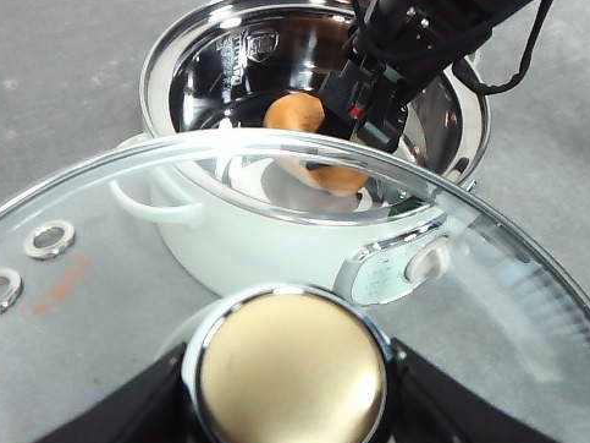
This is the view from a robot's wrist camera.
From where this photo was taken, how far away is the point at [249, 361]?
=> Close to 10.7 centimetres.
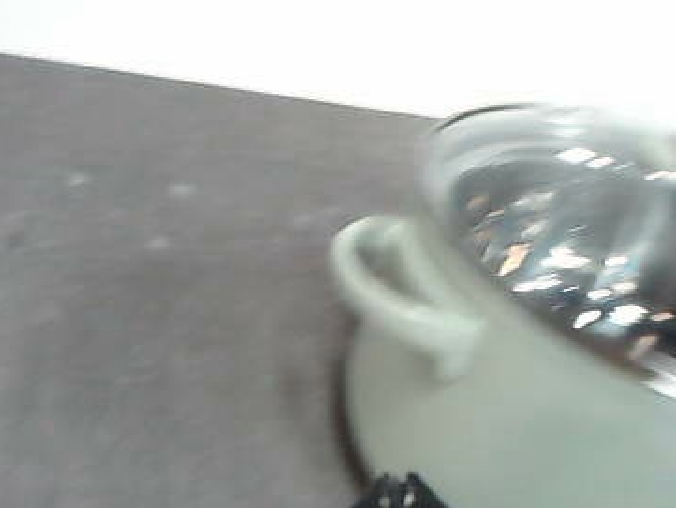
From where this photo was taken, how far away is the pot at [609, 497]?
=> Close to 26.8 centimetres.
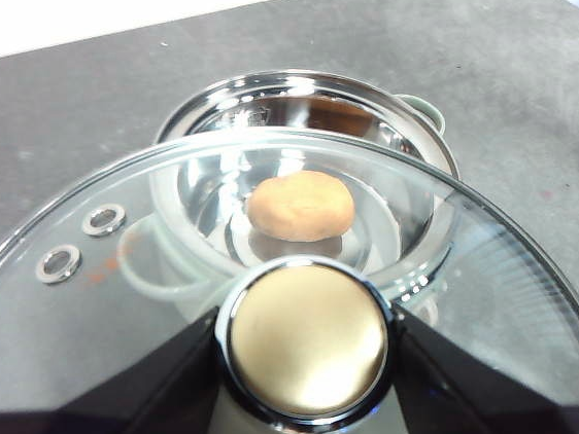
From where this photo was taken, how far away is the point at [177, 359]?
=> Close to 9.7 centimetres.
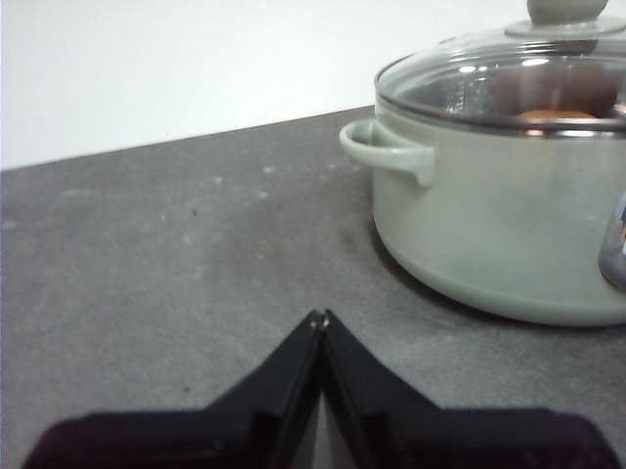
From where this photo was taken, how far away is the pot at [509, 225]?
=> Close to 24.1 centimetres.
